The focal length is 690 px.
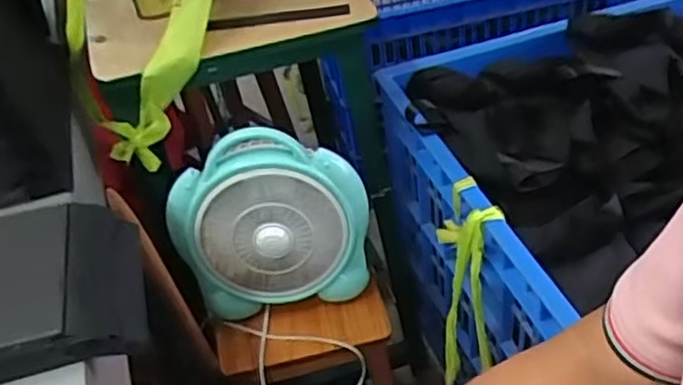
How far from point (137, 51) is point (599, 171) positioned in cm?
60.4

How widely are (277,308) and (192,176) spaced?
20.9 centimetres

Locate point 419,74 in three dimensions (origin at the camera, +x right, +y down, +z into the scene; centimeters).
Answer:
(11.6, -16.7, 101.7)

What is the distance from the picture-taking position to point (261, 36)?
85.2cm

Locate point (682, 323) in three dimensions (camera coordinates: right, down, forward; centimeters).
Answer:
(15.7, 6.0, 29.7)

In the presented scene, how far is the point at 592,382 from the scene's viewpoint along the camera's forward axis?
0.349 meters

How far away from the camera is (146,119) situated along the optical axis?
0.858 metres

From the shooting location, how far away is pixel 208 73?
33.56 inches

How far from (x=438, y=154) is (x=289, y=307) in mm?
284

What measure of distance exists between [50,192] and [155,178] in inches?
10.08

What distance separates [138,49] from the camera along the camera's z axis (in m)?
0.866

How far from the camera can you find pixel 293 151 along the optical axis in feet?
2.740

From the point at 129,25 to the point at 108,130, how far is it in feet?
0.430

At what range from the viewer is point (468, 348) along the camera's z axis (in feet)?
3.441

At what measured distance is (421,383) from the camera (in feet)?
4.079

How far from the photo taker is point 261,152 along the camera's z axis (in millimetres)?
831

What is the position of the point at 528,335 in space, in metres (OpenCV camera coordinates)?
(0.229, 0.174, 0.809)
